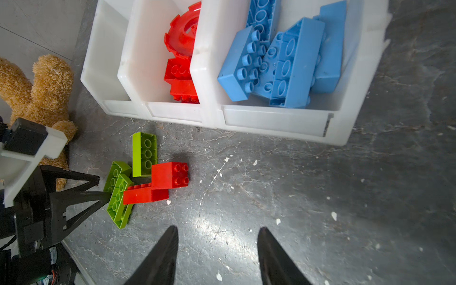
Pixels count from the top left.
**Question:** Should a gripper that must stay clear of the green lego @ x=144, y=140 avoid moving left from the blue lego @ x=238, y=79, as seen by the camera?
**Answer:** yes

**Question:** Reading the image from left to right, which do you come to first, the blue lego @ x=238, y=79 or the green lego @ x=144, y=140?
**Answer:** the green lego

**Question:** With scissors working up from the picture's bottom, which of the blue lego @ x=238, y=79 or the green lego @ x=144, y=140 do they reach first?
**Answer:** the green lego

